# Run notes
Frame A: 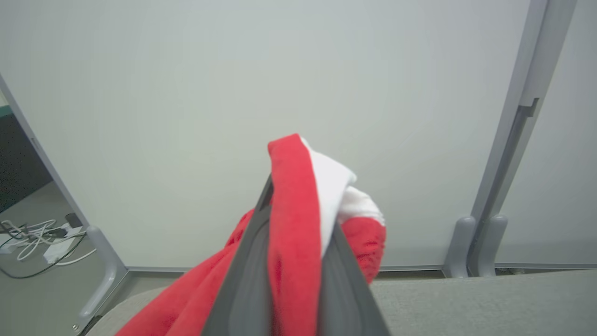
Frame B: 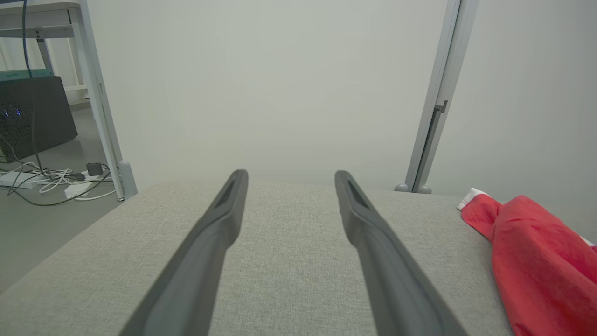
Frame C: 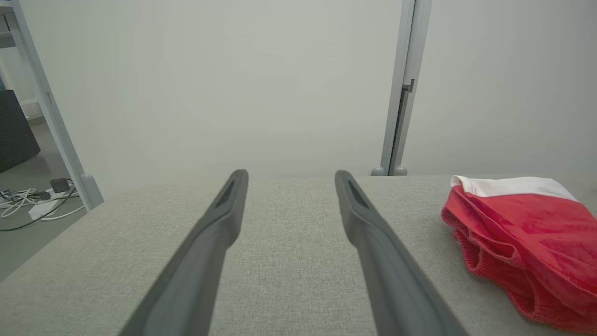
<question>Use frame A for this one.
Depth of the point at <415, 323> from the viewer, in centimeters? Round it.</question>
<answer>23cm</answer>
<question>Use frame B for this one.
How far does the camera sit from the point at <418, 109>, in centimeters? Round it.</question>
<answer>63cm</answer>
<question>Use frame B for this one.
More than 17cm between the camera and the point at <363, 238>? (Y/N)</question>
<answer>N</answer>
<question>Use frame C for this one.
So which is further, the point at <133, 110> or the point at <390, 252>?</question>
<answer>the point at <133, 110></answer>
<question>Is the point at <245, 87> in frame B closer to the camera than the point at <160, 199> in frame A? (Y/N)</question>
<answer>N</answer>
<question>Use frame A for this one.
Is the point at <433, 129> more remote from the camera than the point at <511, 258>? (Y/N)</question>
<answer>N</answer>
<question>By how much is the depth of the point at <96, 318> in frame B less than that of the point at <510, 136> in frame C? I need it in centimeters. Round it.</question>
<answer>46cm</answer>
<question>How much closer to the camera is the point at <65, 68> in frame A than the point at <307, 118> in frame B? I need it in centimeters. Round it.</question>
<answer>26cm</answer>
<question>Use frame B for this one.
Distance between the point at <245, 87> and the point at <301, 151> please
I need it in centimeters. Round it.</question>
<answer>25cm</answer>
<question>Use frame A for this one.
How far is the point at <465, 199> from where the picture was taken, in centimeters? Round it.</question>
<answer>49cm</answer>
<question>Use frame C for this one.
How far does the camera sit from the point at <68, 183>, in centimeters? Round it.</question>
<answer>108cm</answer>
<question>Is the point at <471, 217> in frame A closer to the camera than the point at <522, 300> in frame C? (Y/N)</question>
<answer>N</answer>
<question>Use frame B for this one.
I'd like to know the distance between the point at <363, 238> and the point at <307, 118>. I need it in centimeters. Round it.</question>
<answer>63cm</answer>
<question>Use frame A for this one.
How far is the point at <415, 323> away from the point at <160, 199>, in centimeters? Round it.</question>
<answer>57cm</answer>
